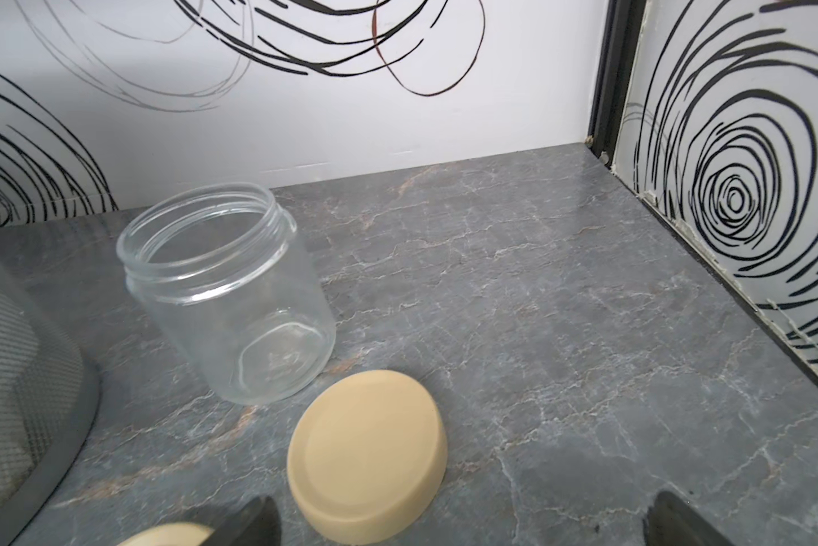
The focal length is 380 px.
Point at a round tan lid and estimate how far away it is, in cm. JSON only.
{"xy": [368, 442], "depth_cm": 20.1}
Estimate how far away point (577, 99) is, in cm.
47.7
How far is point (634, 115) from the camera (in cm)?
45.3
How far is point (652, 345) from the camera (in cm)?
25.2
